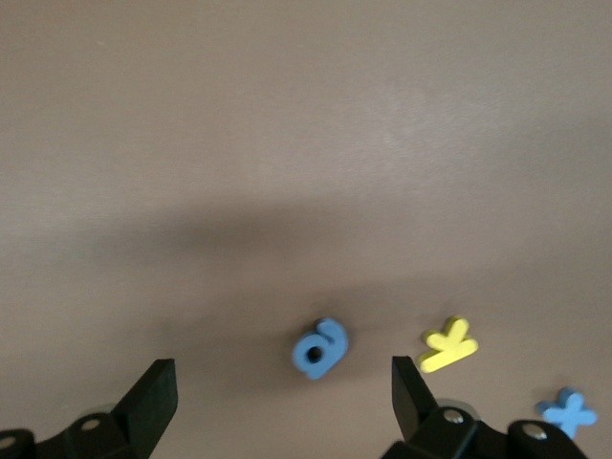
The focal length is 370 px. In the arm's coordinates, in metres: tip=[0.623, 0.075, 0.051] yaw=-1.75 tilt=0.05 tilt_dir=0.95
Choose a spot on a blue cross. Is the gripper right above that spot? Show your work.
Blue cross: at (568, 413)
Spot straight below the gripper: (293, 323)
Offset right in the image: about 0.161 m
Offset up in the image: about -0.055 m
Image right, in the arm's axes = (cos(yaw), sin(yaw)) = (cos(-1.75), sin(-1.75)) = (-0.178, -0.984)
Image up, in the arm's axes = (-sin(yaw), cos(yaw)) = (0.984, -0.178)
Move = offset right * image right + offset up * image up = 0.161 * (-0.178, -0.984) + (-0.055) * (0.984, -0.178) = (-0.083, -0.149) m
Target = tip + move = (0.623, 0.075) + (-0.083, -0.149) = (0.540, -0.074) m
Distance to move = sqrt((-0.083)^2 + (-0.149)^2) = 0.171 m
Lined up (within 0.02 m)? 0.171 >= 0.02, so no
